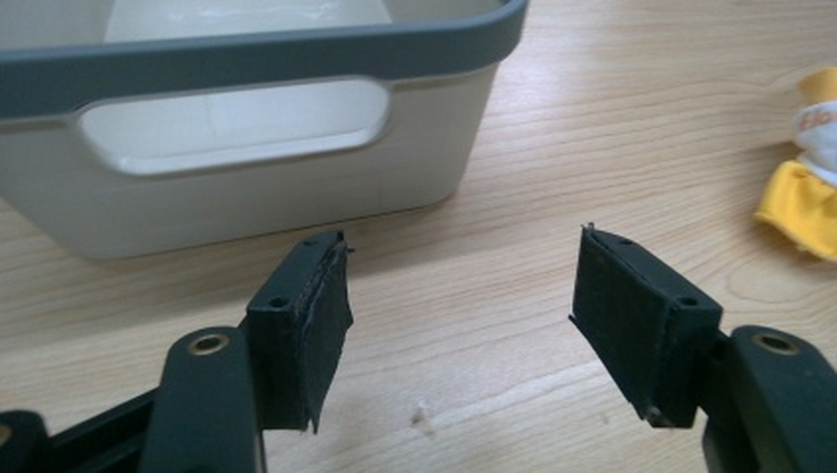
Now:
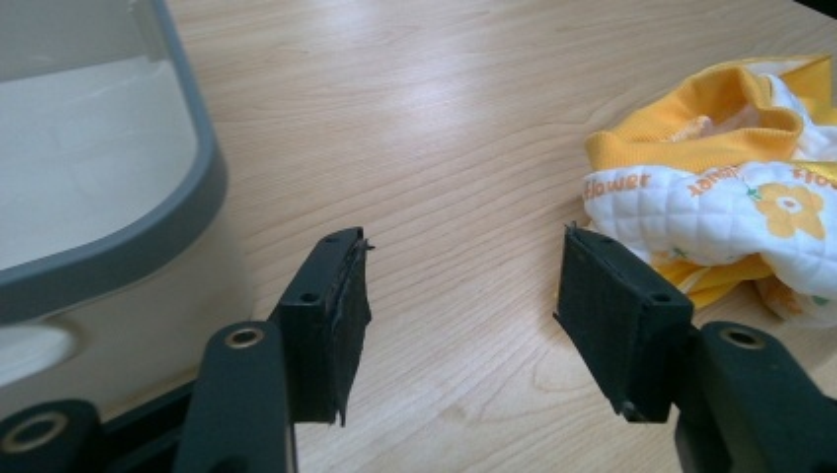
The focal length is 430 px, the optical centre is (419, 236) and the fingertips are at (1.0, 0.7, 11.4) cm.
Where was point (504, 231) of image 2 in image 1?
[691, 161]
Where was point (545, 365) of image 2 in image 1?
[738, 278]
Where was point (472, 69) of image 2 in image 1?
[647, 25]
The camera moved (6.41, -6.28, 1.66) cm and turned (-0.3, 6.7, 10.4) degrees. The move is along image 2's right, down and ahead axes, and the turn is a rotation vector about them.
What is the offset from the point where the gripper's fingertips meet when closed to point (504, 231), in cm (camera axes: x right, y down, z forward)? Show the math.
In image 1: (691, 161)
Lens distortion: small
Corrected for the turn = (691, 161) rotated by (0.3, -6.7, -10.4) degrees = (609, 123)
Disparity in y = 123 - 231 = -108 px
Pixels from centre = 123 - 236 = -113 px
Depth = (focal length * move down - pixels from centre * move ahead) / disparity = (430 * (-6.28) - (-113) * 1.66) / (-108) = (-2700.4 - (-187.58)) / (-108) = -2512.82 / (-108) = 23.3 cm
Right of the camera = (x - centre x) * depth / focal length = (504 - 419) * 23.3 / 430 = 4.6 cm
Down from the camera = (y - centre y) * depth / focal length = (231 - 236) * 23.3 / 430 = -0.3 cm
Offset = (right, down, depth) - fingertips = (4.6, -0.3, 23.3) - (1.0, 0.7, 11.4) = (3.6, -1.0, 11.9) cm
Would the fingertips close on that exact spot? no
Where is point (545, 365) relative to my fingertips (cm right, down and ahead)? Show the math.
In image 1: (738, 278)
Lens distortion: small
Corrected for the turn = (738, 278) rotated by (0.3, -6.7, -10.4) degrees = (668, 223)
Disparity in y = 223 - 365 = -142 px
Pixels from centre = 223 - 236 = -13 px
Depth = (focal length * move down - pixels from centre * move ahead) / disparity = (430 * (-6.28) - (-13) * 1.66) / (-142) = (-2700.4 - (-21.58)) / (-142) = -2678.82 / (-142) = 18.9 cm
Right of the camera = (x - centre x) * depth / focal length = (545 - 419) * 18.9 / 430 = 5.5 cm
Down from the camera = (y - centre y) * depth / focal length = (365 - 236) * 18.9 / 430 = 5.7 cm
Offset = (right, down, depth) - fingertips = (5.5, 5.7, 18.9) - (1.0, 0.7, 11.4) = (4.5, 5.0, 7.5) cm
Would the fingertips close on that exact spot? no
